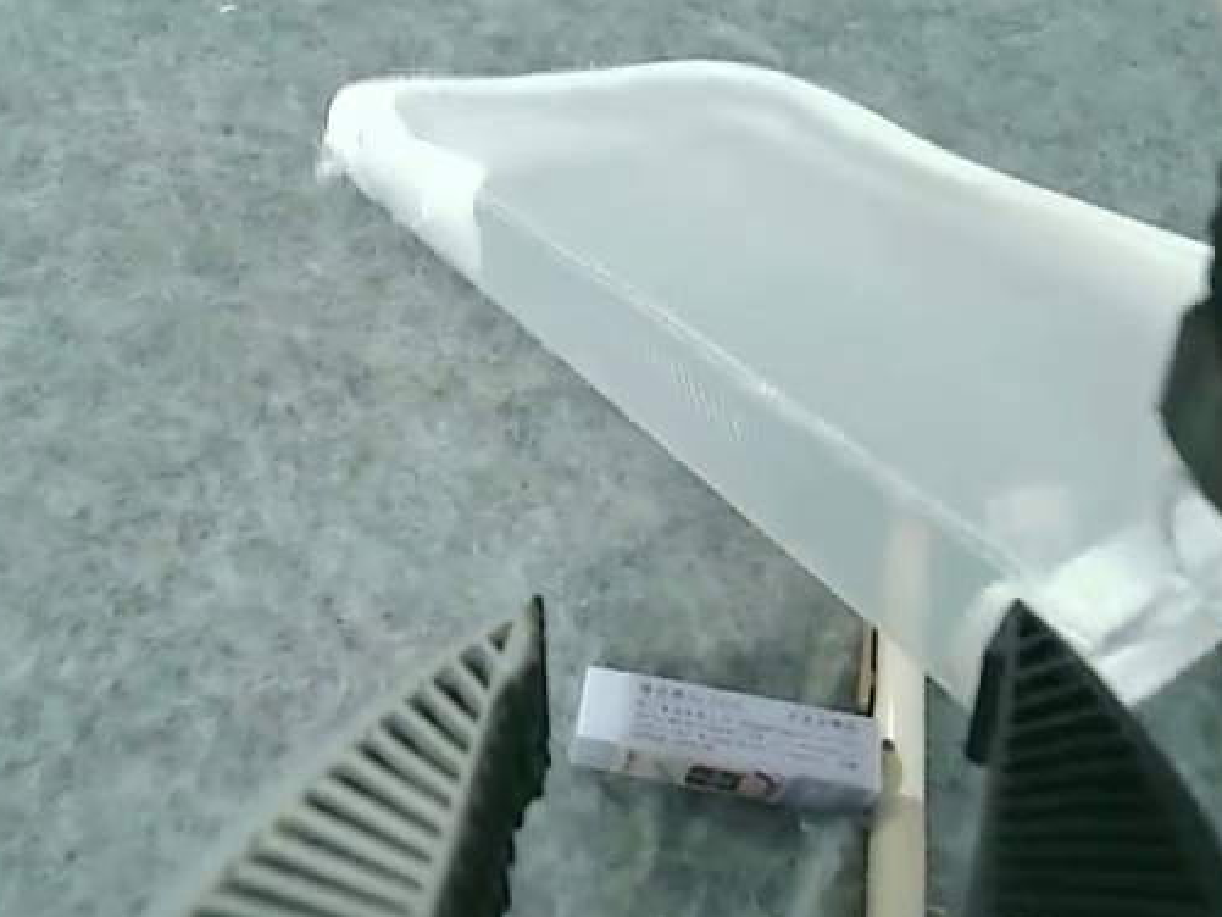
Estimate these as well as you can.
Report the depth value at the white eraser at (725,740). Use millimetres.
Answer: around 204 millimetres
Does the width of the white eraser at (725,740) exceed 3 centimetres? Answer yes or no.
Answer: no
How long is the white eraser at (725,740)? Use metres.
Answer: around 0.058 metres
